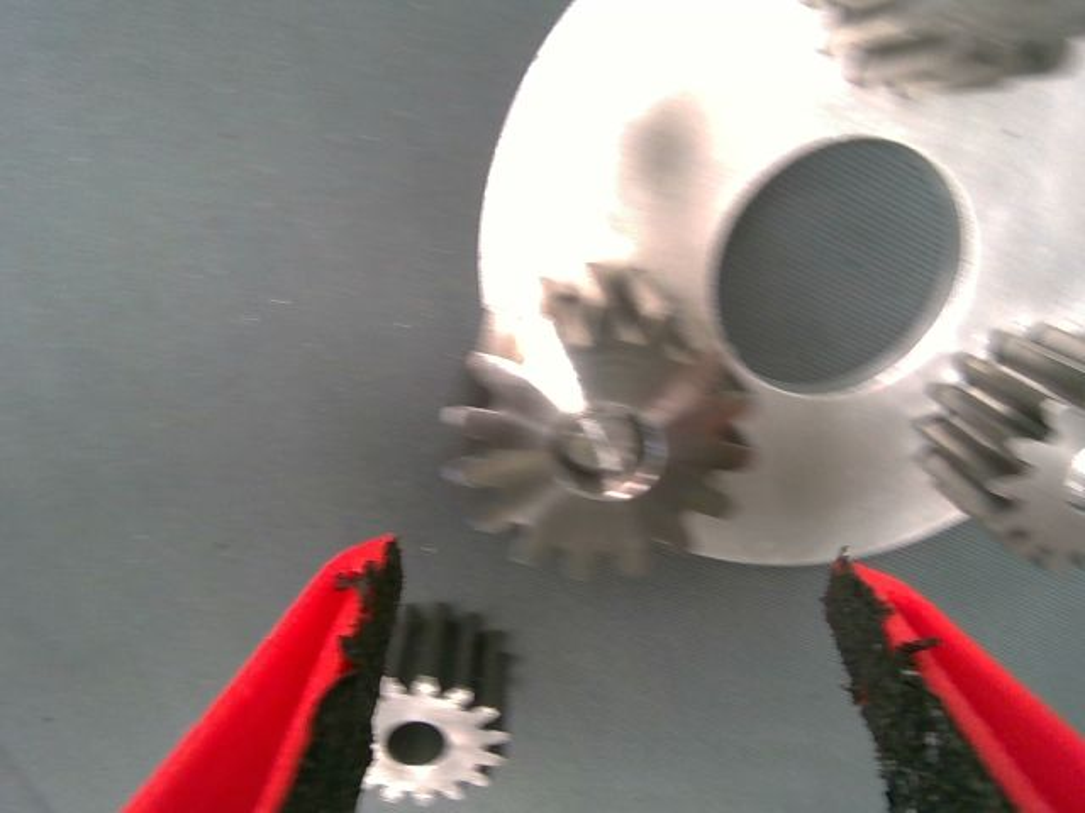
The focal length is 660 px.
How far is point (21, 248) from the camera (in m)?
0.129
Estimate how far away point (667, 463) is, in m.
0.110
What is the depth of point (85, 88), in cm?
11.8
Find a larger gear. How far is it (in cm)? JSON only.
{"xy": [1004, 456], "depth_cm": 12.8}
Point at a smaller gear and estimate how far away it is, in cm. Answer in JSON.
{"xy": [438, 741], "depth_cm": 16.1}
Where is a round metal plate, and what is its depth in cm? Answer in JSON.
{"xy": [662, 109], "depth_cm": 11.7}
